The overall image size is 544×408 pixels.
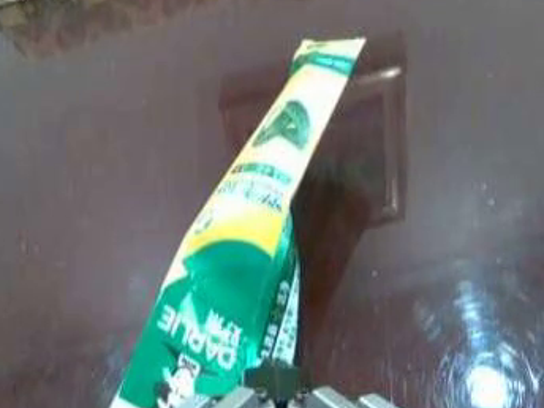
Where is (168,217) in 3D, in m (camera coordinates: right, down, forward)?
(-0.071, 0.007, 0.346)

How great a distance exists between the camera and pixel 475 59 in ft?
1.34

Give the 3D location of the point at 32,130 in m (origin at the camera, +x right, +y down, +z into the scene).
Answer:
(-0.218, -0.050, 0.455)

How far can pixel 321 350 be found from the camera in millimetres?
261

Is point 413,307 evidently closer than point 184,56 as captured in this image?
Yes

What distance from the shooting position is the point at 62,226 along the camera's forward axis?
14.18 inches

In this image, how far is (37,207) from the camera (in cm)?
38.1

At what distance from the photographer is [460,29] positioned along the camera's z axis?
0.44m

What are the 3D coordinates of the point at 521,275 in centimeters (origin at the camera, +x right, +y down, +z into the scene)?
(12.8, 2.8, 27.1)

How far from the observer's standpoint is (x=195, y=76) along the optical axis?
0.47 m

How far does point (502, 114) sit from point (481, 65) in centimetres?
5.4

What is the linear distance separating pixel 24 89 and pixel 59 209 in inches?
7.44

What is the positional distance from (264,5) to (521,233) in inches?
13.22

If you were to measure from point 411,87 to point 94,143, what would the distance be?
258mm

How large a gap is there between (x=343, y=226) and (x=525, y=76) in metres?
0.18

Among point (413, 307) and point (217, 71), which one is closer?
point (413, 307)

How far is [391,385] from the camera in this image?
0.797 ft

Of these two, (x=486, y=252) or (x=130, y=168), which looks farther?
(x=130, y=168)

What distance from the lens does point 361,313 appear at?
0.892ft

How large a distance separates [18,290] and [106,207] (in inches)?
2.86

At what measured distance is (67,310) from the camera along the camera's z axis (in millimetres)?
307
